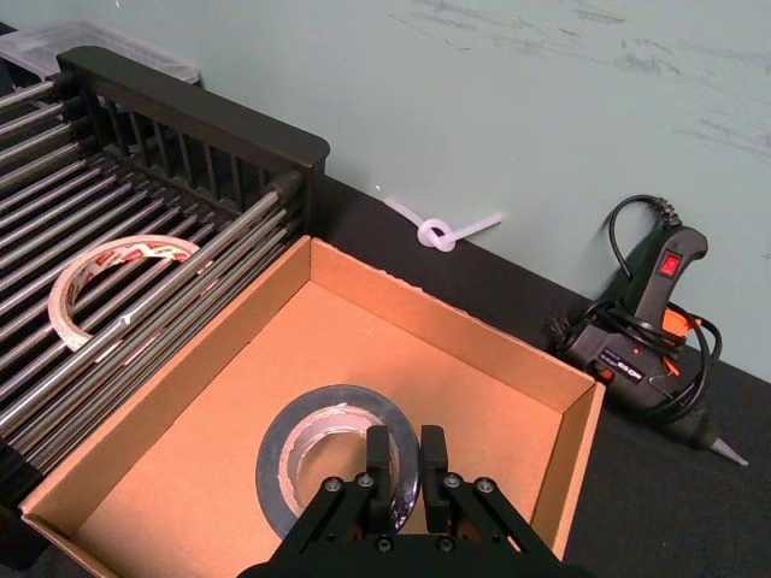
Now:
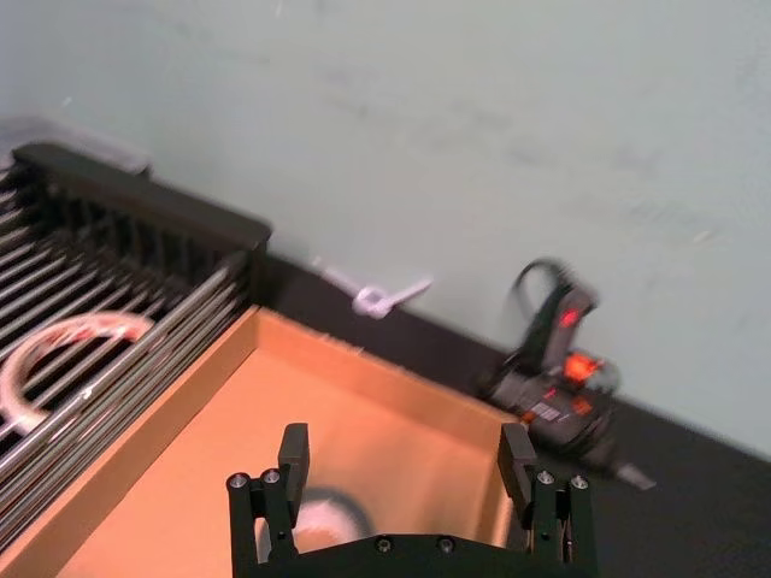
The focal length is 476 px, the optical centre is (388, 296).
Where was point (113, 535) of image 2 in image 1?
[160, 464]
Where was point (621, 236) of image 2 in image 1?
[750, 168]
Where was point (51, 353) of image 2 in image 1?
[101, 273]
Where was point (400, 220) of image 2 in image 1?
[473, 144]
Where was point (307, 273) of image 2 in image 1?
[365, 201]
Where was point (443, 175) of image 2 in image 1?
[531, 88]
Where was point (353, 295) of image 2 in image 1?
[415, 227]
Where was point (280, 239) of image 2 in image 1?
[335, 162]
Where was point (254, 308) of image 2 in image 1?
[308, 237]
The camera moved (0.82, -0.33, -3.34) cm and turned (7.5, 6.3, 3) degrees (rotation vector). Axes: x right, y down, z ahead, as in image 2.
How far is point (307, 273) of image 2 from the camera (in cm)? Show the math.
Same point in image 1: (365, 201)
Lens distortion: small
Without the rotation = (365, 201) rotated by (-7.5, -6.3, -3) degrees = (310, 266)
Parallax in y = 266 - 273 = -7 px, too small to triangulate
Depth: about 43.7 cm
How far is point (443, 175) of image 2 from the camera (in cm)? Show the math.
Same point in image 1: (531, 88)
Lens distortion: small
Without the rotation = (531, 88) rotated by (-7.5, -6.3, -3) degrees = (462, 157)
Parallax in x = 462 - 443 = 19 px
Pixels from centre = 462 - 388 = 74 px
Depth = (focal length * move right - pixels from centre * move ahead) / parallax = (476 * 0.82 - 74 * (-3.34)) / 19 = (390.32 - (-247.16)) / 19 = 637.48 / 19 = 33.6 cm
